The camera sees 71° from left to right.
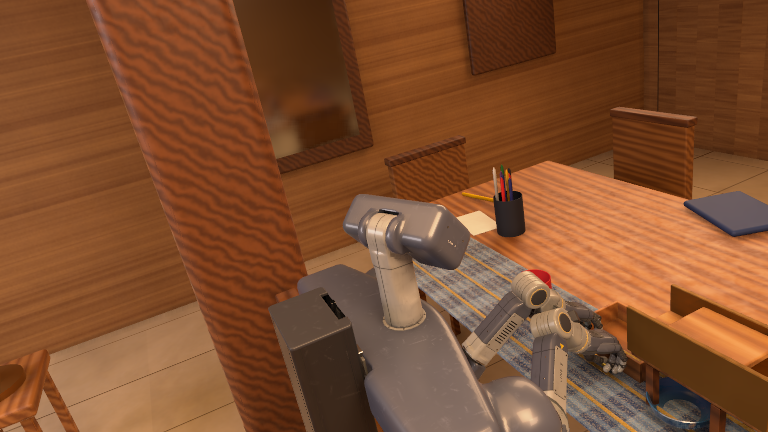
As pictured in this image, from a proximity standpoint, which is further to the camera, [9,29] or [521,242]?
[9,29]

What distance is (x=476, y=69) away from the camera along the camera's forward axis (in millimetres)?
4098

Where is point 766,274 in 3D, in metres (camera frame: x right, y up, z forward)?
(1.113, -0.170, 1.574)

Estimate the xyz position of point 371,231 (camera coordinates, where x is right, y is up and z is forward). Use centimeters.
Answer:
(-1.8, -2.2, 78.1)

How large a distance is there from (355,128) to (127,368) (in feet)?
6.869

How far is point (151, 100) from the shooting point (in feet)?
4.765

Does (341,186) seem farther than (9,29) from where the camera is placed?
Yes

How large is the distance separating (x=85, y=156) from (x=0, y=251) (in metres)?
0.739

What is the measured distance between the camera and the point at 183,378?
2.947 metres

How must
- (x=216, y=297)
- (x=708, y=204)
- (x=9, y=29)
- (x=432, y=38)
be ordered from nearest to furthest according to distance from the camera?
(x=216, y=297) → (x=708, y=204) → (x=9, y=29) → (x=432, y=38)

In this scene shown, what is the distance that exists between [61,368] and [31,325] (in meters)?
0.352

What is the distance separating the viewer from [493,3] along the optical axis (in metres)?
4.003

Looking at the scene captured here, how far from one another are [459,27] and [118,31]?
9.993ft

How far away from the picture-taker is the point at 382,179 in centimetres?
409.1

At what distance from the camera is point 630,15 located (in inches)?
182.51

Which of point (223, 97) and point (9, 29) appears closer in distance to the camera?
point (223, 97)

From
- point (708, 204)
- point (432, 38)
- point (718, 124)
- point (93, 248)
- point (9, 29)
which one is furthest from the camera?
point (718, 124)

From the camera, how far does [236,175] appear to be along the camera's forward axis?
1.602 meters

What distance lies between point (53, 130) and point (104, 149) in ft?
0.913

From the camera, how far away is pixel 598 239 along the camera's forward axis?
1947mm

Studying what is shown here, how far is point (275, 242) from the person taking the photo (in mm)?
1711

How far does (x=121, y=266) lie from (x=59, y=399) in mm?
1180

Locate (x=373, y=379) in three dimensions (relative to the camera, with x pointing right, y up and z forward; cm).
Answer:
(-1.4, -22.1, 73.3)
